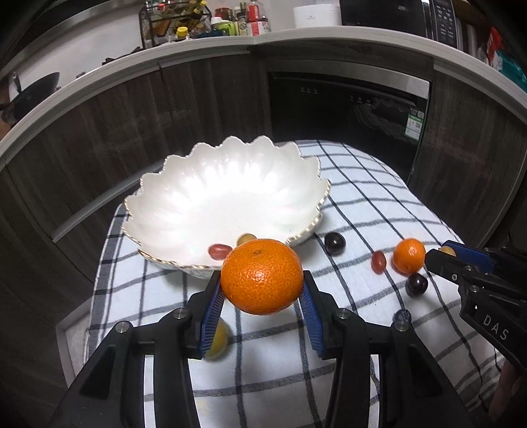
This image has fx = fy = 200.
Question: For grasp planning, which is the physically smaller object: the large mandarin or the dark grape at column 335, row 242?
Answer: the dark grape

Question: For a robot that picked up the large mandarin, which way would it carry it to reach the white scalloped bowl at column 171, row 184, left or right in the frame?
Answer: left

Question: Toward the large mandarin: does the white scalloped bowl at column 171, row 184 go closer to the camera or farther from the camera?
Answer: closer

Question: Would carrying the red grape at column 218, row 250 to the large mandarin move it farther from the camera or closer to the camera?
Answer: closer

